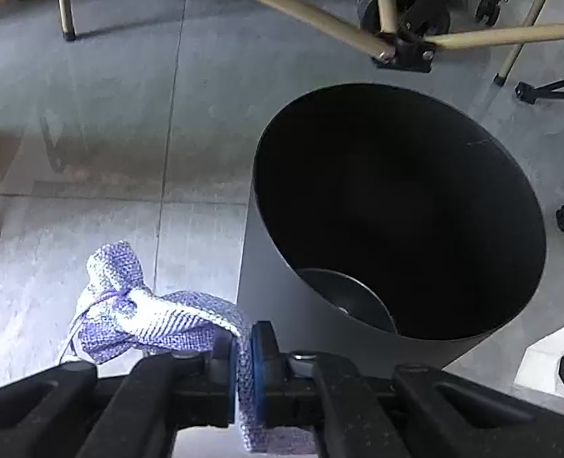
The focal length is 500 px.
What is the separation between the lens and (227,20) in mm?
873

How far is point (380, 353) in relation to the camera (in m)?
0.282

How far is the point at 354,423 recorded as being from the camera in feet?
0.240

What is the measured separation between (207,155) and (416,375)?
0.614 m

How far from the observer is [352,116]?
402 millimetres

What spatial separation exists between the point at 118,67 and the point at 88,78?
2.11 inches

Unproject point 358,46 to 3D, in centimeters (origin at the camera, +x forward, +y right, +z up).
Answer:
(34.4, 5.7, 13.3)

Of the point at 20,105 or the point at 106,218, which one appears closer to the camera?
the point at 106,218

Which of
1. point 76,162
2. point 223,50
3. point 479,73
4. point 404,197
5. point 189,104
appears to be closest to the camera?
point 404,197

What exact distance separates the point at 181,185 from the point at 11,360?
31.2 centimetres

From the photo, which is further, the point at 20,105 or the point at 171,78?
the point at 171,78

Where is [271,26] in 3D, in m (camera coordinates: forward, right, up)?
(0.878, -0.017, 0.379)

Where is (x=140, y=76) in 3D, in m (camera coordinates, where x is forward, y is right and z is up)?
(0.751, -0.227, 0.245)

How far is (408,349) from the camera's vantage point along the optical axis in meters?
0.273

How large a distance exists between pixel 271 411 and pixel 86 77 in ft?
2.511

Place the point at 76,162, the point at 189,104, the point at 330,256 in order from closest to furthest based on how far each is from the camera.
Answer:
the point at 330,256 → the point at 76,162 → the point at 189,104

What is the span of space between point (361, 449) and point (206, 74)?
2.539ft

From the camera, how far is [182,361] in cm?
10.1

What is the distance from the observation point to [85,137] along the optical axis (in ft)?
2.178

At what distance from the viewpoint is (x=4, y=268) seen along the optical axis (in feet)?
1.750

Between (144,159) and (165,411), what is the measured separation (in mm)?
616

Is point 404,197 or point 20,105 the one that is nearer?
point 404,197

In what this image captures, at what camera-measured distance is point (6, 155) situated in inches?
24.62
